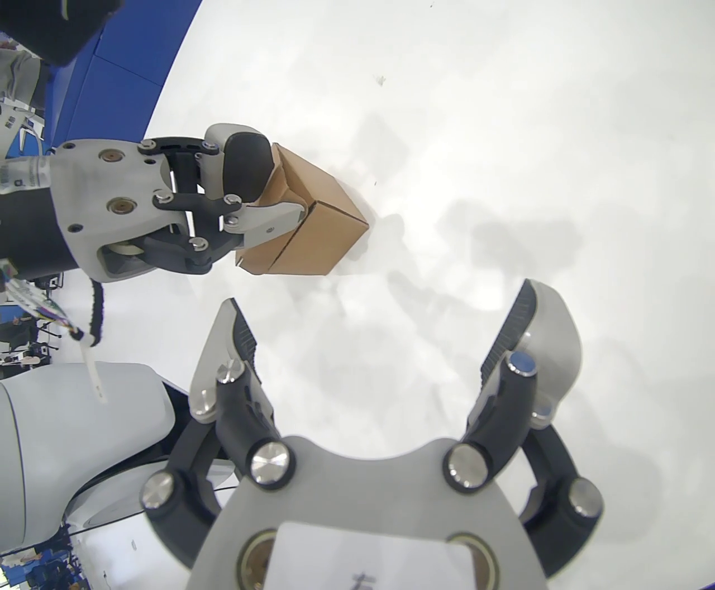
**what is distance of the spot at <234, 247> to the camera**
It's roughly 6.0 inches from the lens.

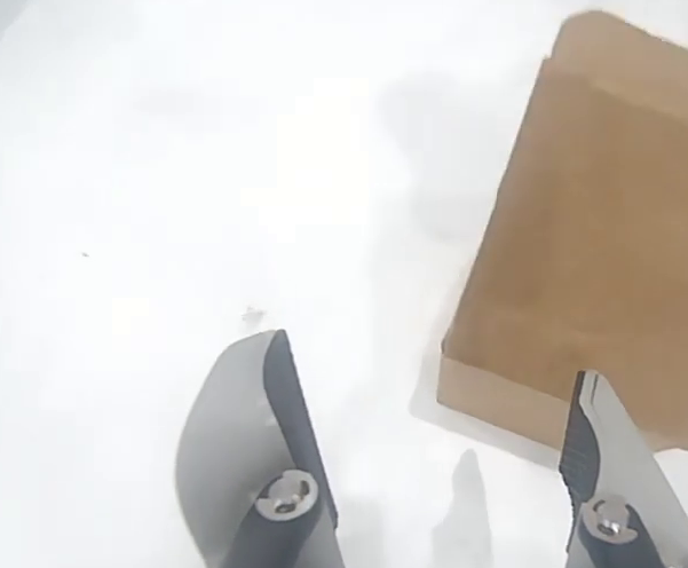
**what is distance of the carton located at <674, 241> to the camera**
It's roughly 4.8 inches from the lens.

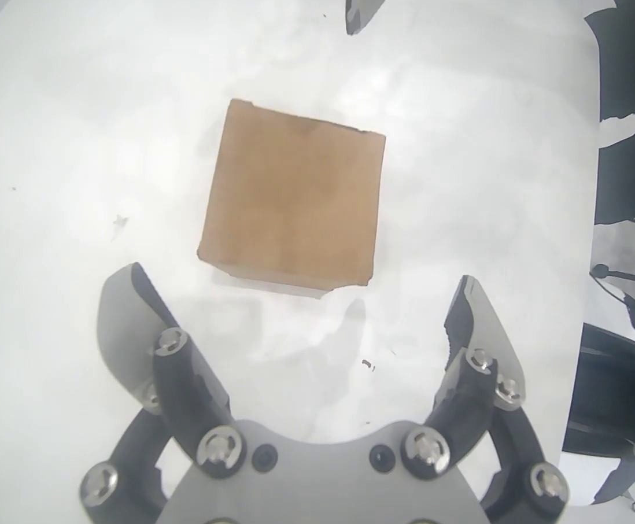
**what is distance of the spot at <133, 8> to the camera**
It's roughly 8.7 inches from the lens.

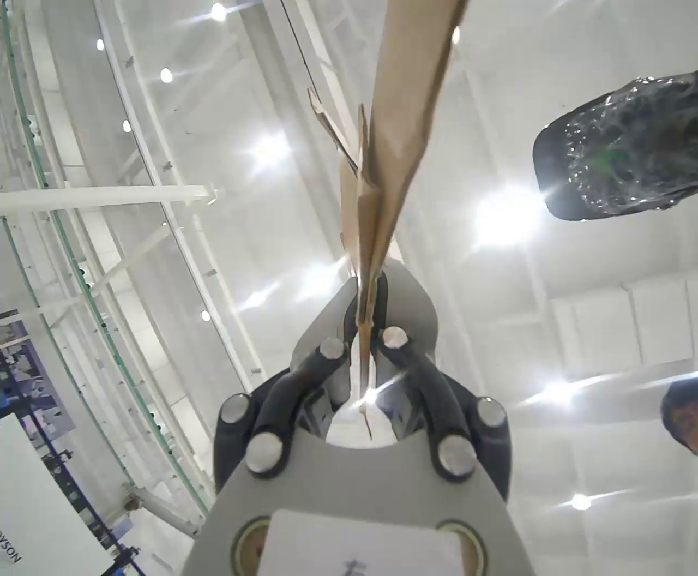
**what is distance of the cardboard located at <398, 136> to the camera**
It's roughly 2.6 inches from the lens.

